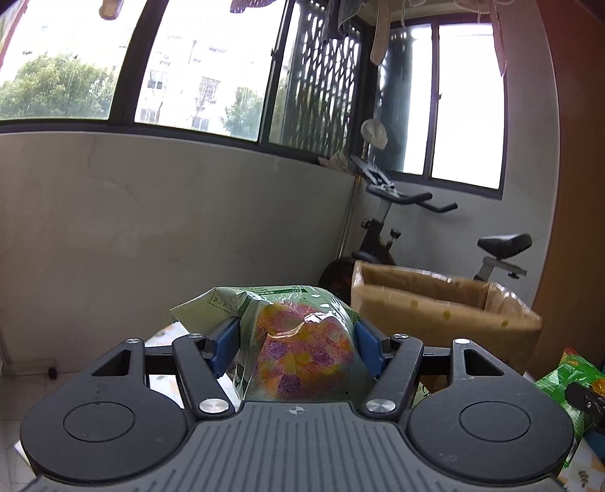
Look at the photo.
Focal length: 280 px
Is it the surface at (415, 58) or the surface at (287, 24) that's closer to the camera?
=> The surface at (287, 24)
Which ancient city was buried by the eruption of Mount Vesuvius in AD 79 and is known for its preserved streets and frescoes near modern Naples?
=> Pompeii
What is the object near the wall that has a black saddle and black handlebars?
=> An exercise bike
Estimate depth: the pale-green snack bag at (303, 341).
=> 4.5 inches
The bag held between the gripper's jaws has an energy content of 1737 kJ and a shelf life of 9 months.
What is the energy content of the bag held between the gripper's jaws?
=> The energy content of the bag is 1737 kJ.
Going by depth from the camera, is the surface at (522, 196) the nearer one relative to the surface at (414, 312)? Reply YES or NO.
=> NO
For the surface at (392, 155) and the surface at (183, 267), which is farther from the camera?
=> The surface at (392, 155)
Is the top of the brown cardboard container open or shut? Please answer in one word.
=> Open
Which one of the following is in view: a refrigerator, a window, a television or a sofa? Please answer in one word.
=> Window
